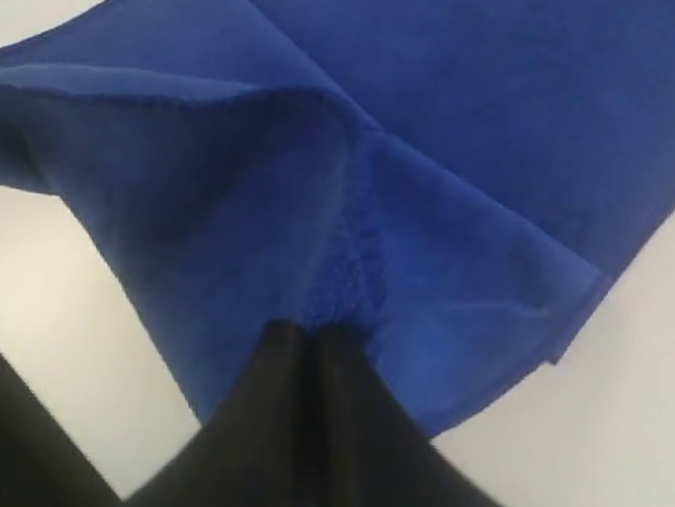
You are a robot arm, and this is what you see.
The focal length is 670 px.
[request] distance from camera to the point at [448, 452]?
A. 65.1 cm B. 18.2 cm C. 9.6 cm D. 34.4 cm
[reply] D. 34.4 cm
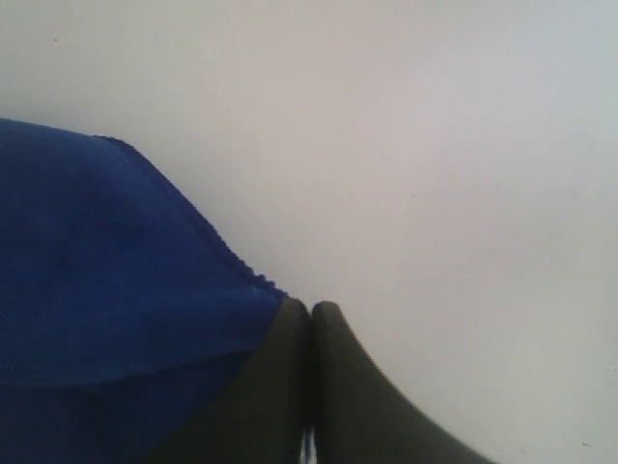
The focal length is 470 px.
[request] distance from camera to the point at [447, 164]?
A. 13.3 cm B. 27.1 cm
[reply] B. 27.1 cm
